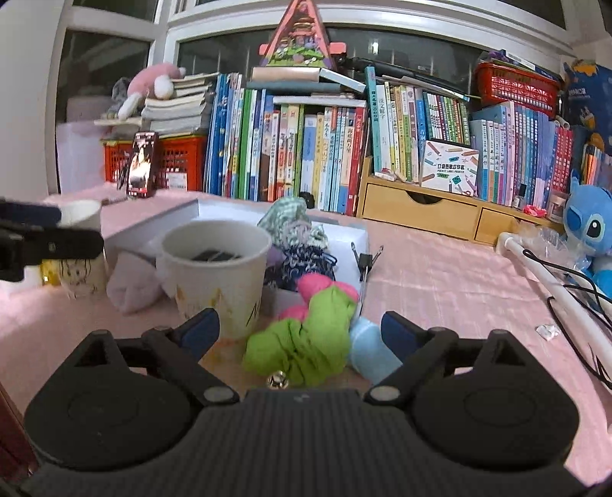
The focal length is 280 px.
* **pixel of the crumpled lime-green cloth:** x=302, y=354
